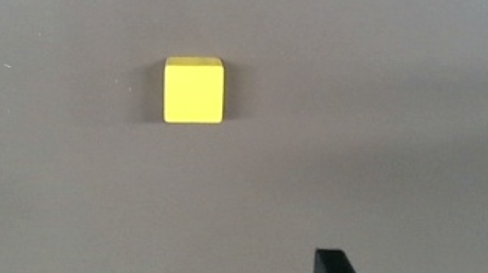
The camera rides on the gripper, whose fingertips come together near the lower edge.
### Could you work out how far sideways the hand must move to line up with the yellow block at (x=191, y=78)? A rough figure will do.
right 0.02 metres

### From this vantage point, how far off is the yellow block at (x=191, y=78)? A rough figure will do.
~0.48 metres

